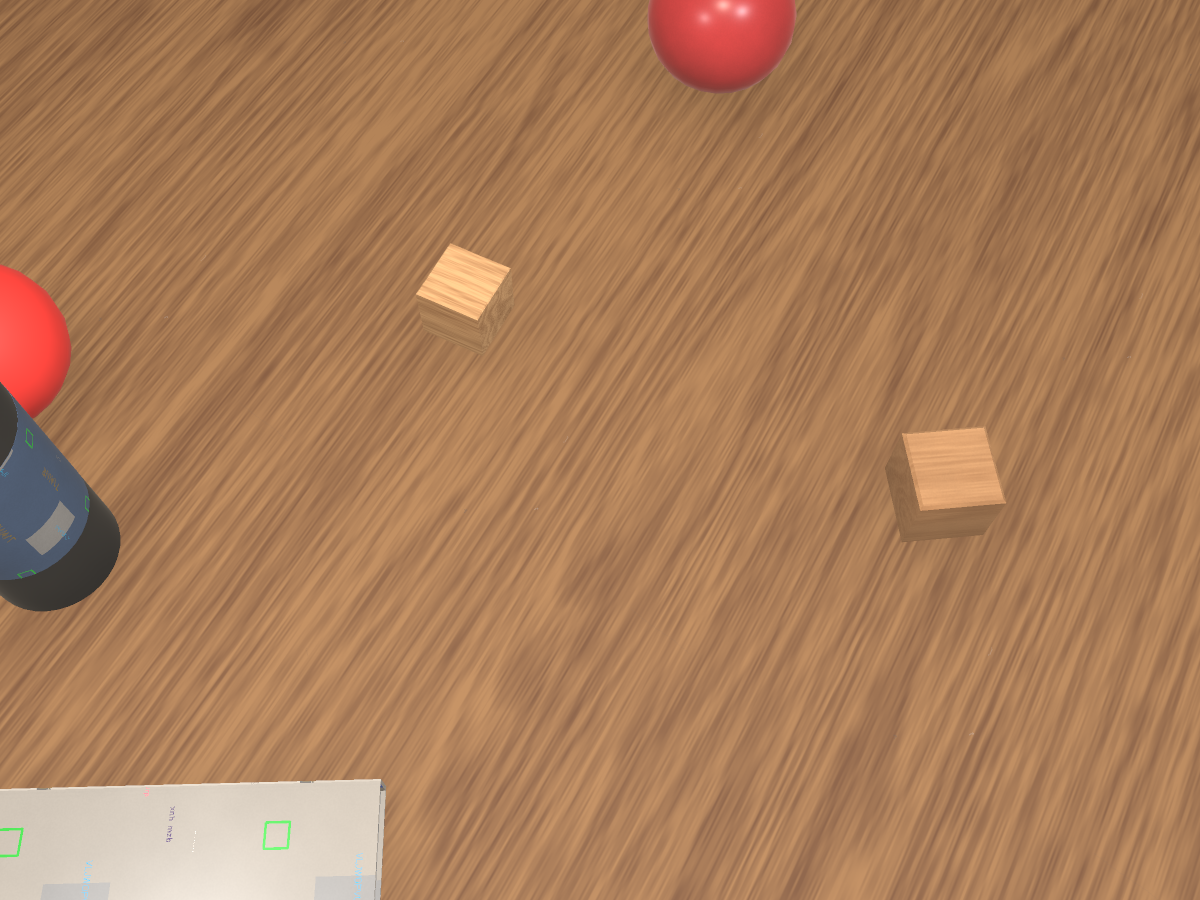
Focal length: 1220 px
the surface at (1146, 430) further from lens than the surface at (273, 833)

yes

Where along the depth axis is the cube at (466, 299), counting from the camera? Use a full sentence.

The cube at (466, 299) is at a depth of 59.2 centimeters.

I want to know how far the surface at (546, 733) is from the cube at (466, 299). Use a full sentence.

The straight-line distance between the surface at (546, 733) and the cube at (466, 299) is 21.0 centimeters.

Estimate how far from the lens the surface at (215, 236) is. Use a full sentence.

The distance between the lens and the surface at (215, 236) is 65.0 centimeters.

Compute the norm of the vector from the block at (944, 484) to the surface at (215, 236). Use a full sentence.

The block at (944, 484) and the surface at (215, 236) sit about 39.5 centimeters from each other.

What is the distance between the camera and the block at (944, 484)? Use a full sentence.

In this image, the depth of the block at (944, 484) is roughly 54.4 centimeters.

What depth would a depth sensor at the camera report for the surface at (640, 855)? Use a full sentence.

The picture puts the surface at (640, 855) at a depth of 50.8 centimeters.

